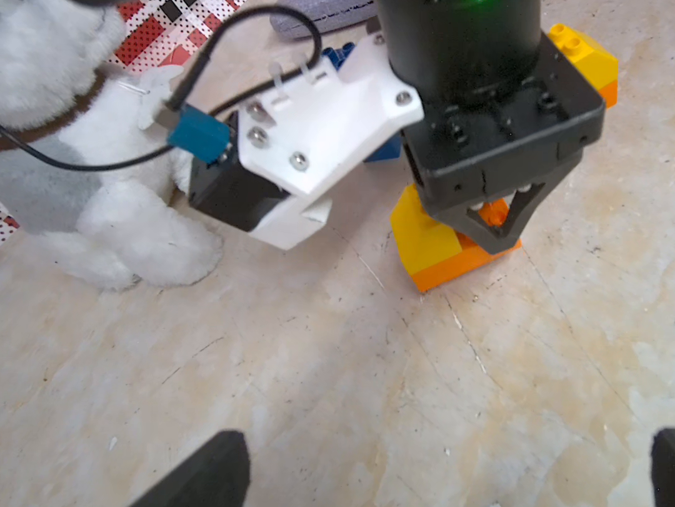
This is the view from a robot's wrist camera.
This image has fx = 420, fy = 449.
If I drew a straight line from the surface at (399, 300) to the surface at (479, 220), how long would it be?
(A) 12.6 cm
(B) 6.0 cm
(C) 8.7 cm
C
Find the depth of the surface at (558, 139).
(A) 4.2 cm
(B) 7.3 cm
(C) 12.4 cm
(D) 2.5 cm
C
Of the two, the surface at (408, 388) and the surface at (15, 384), which one is farther back?
(A) the surface at (15, 384)
(B) the surface at (408, 388)
A
Based on this photo, what's the distance between the surface at (445, 348) and the surface at (425, 68)?
(A) 15.1 cm
(B) 30.5 cm
(C) 3.7 cm
(D) 7.5 cm
A
Estimate how far from the lens the surface at (399, 300) is.
(A) 50.0 cm
(B) 26.4 cm
(C) 14.0 cm
(D) 7.4 cm
B
I need to know if the surface at (445, 348) is closer than 10 cm to the camera.
(A) Yes
(B) No
B
The surface at (479, 220) — depth?
(A) 28.6 cm
(B) 19.3 cm
(C) 42.4 cm
B
